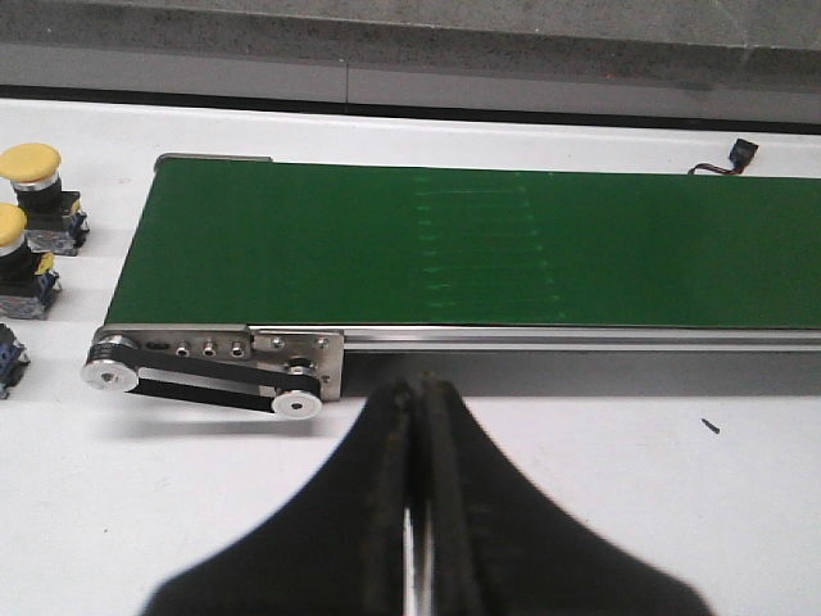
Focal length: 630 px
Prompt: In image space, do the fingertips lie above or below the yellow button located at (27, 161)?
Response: Below.

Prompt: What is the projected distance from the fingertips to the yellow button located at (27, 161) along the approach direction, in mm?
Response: About 324 millimetres.

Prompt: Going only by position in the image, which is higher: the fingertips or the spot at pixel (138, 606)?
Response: The fingertips.

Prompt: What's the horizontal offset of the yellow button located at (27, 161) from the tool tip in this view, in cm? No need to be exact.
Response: 25 centimetres to the left.

